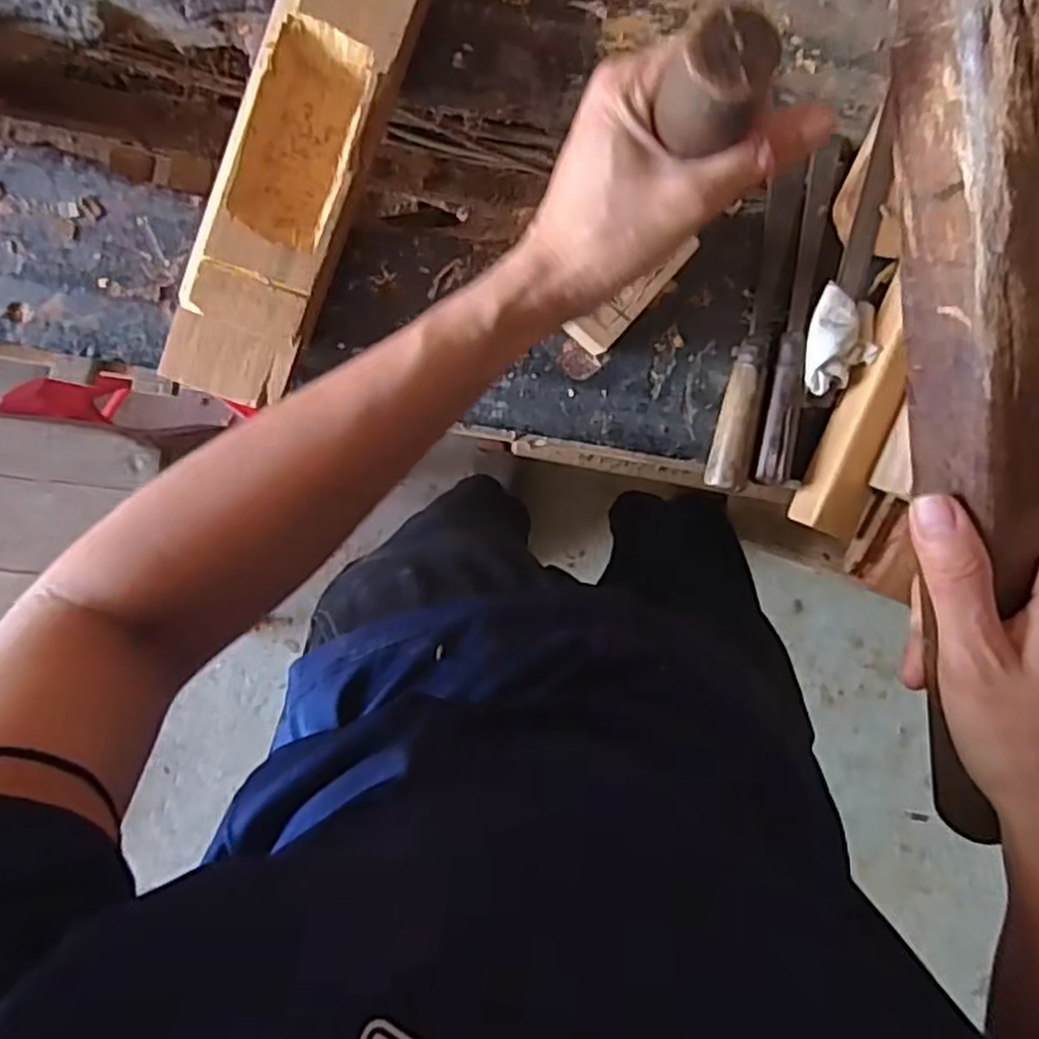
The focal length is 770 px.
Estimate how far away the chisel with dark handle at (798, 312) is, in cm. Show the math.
Edge pixels: (832, 138), (771, 486)
Physical span: about 25.6 cm
Apparent span = sqrt((832 - 771)^2 + (486 - 138)^2) = 353 px
Distance = focal length * physical span / apparent span = 770 * 25.6 / 353 = 55.8 cm
